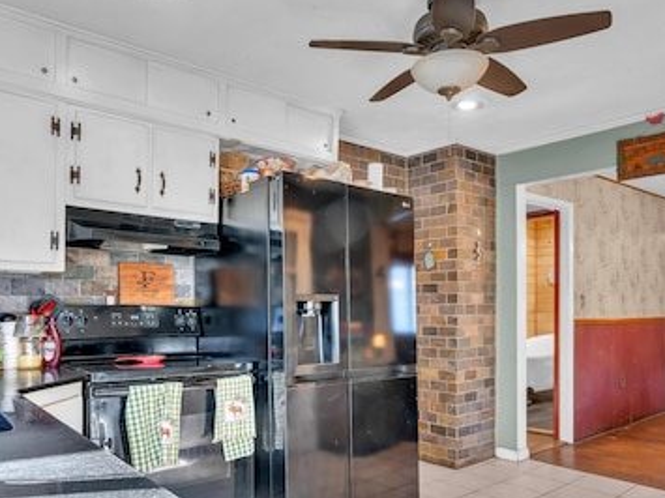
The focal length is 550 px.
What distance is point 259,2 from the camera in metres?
2.39

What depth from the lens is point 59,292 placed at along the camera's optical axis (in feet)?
8.72

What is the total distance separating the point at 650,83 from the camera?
3.26m

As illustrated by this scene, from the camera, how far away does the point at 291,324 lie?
2.60 meters

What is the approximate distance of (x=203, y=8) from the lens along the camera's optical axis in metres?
2.41

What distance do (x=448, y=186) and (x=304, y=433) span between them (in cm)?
245

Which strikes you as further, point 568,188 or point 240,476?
point 568,188

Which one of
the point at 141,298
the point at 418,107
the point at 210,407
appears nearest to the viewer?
the point at 210,407

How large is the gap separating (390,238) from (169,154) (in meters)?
1.27

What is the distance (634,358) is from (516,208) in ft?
8.25

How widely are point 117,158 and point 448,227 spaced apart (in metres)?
2.57

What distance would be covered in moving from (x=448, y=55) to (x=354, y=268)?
47.7 inches

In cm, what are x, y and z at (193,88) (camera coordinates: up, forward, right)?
(83, 292, -73)

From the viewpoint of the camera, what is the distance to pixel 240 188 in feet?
9.95

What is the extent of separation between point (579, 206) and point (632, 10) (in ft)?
9.66

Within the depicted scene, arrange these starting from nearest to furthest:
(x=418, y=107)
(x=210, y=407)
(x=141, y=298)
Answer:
1. (x=210, y=407)
2. (x=141, y=298)
3. (x=418, y=107)

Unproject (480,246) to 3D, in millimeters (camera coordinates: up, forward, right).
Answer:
(6, 4404, 1143)

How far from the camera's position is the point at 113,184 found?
2605 millimetres

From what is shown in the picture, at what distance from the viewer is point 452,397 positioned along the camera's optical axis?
4094 mm

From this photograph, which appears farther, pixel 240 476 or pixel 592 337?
pixel 592 337

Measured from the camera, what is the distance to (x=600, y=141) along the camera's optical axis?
3982mm

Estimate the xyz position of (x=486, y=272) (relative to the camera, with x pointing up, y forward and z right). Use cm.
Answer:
(-20, 444, 120)

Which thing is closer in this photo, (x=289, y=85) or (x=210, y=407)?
(x=210, y=407)
